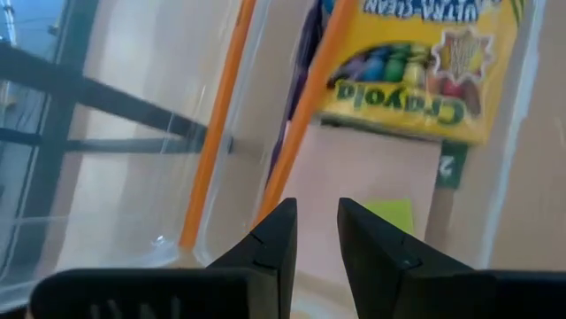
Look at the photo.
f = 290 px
### In the eye-in-hand camera, how far vertically is the dark purple pen at x=309, y=44 from the gripper's approach line?
The dark purple pen at x=309, y=44 is 0.063 meters up.

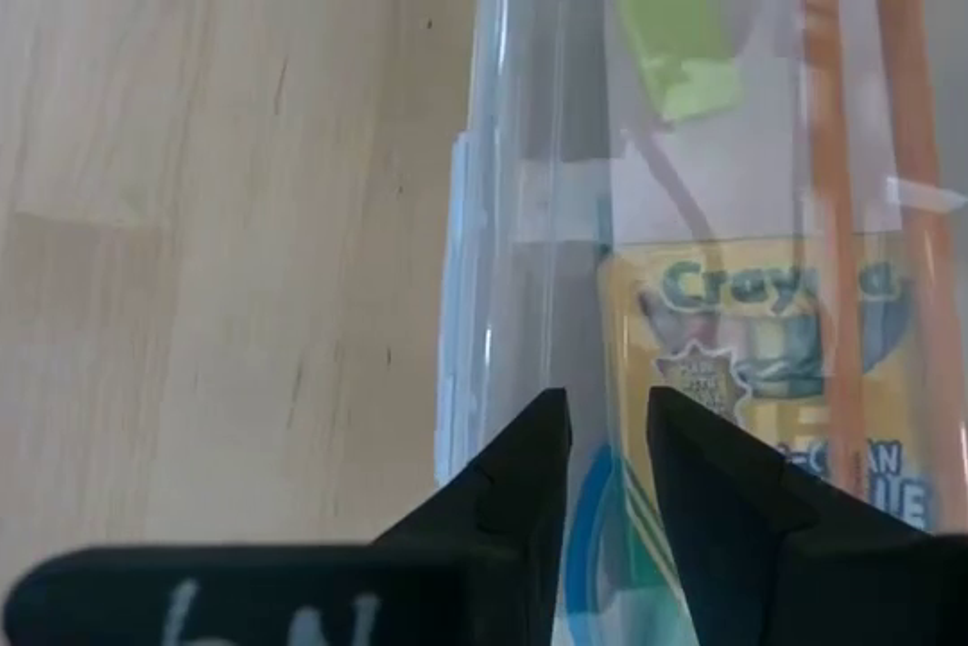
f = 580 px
### In the eye-in-hand camera, how far vertically is the pale yellow-green scrap at x=669, y=52 from the gripper's approach line?
The pale yellow-green scrap at x=669, y=52 is 0.069 meters up.

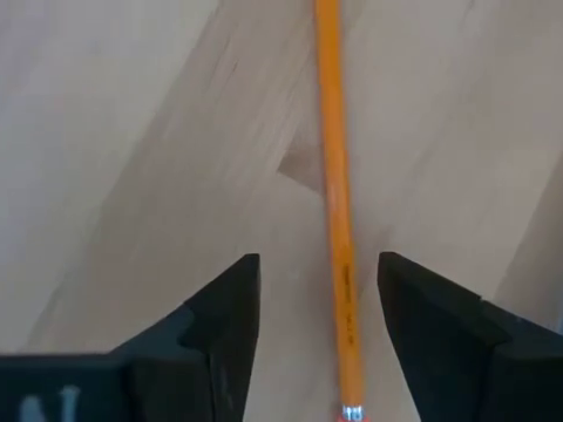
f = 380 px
### In the eye-in-hand camera, how far vertically is the orange pencil at x=333, y=177 from the gripper's approach line?
The orange pencil at x=333, y=177 is 0.019 meters up.

